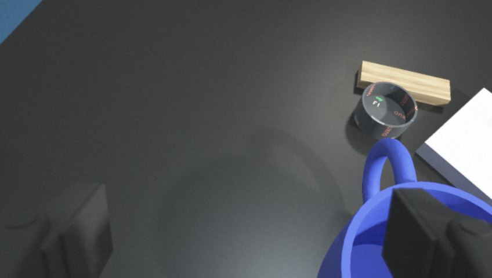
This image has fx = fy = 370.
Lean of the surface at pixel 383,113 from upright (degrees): 90 degrees
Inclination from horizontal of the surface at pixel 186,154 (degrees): 0 degrees
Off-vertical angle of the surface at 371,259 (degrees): 90 degrees
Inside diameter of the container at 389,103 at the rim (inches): 1.4 inches
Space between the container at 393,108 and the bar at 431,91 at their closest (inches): 0.2 inches
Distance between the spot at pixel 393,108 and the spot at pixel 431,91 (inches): 1.3 inches
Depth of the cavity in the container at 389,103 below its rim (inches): 0.6 inches
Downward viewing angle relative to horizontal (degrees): 60 degrees
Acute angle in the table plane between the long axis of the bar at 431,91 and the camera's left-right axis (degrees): 13 degrees
